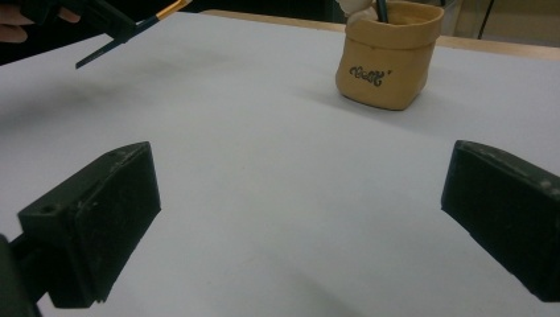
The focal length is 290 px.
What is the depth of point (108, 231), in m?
0.064
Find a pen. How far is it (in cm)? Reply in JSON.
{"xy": [118, 42], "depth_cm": 31.0}
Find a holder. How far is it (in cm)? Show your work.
Position in the image: (390, 53)
Opposite edges: (343, 44), (430, 61)
Apparent span = √((430 − 343)² + (61 − 44)²) = 89 px
Physical span ≈ 7.6 cm
Depth = focal length × physical span ÷ apparent span = 290 × 7.6 ÷ 89 = 24.8 cm
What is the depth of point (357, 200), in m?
0.189
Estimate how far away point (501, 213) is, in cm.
7.1
